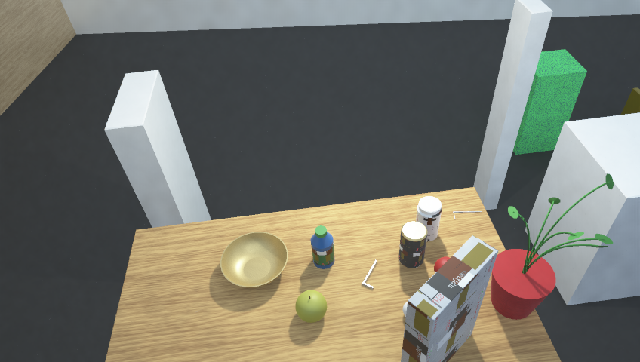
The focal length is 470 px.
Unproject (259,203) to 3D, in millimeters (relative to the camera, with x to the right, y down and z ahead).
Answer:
(-358, 131, 2744)

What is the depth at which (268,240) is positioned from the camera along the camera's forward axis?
1.299 m

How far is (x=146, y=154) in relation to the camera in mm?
1760

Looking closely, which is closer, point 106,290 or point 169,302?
point 169,302

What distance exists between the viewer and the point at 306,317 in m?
1.103

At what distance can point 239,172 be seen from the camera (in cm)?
295.2

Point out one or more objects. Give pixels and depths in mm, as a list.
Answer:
- jar (429, 216): 1221 mm
- can (412, 244): 1163 mm
- box (447, 305): 798 mm
- bowl (253, 259): 1288 mm

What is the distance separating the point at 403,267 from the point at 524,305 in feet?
1.023

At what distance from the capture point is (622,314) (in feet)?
6.846

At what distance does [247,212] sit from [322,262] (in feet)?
5.013

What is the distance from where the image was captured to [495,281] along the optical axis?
3.469ft

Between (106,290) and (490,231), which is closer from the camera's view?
(490,231)

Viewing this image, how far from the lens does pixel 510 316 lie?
110.4cm

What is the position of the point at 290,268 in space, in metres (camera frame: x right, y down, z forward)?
(-0.079, 0.239, 1.263)

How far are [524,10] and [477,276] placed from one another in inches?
55.65

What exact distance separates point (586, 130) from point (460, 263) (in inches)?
54.80

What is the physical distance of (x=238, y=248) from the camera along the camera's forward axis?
1292 mm

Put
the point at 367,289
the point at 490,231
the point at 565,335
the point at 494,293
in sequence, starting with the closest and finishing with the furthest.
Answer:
the point at 494,293, the point at 367,289, the point at 490,231, the point at 565,335
